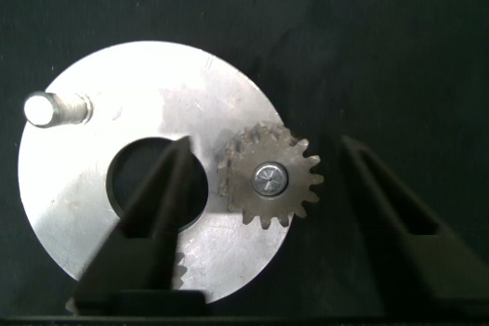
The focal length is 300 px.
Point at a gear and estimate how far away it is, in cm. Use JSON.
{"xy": [269, 180], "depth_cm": 11.5}
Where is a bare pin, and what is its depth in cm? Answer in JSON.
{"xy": [46, 109], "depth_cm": 12.6}
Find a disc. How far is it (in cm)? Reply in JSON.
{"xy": [75, 215], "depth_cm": 15.3}
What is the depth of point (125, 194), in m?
0.156
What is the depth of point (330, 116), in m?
0.149
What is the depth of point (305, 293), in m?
0.169
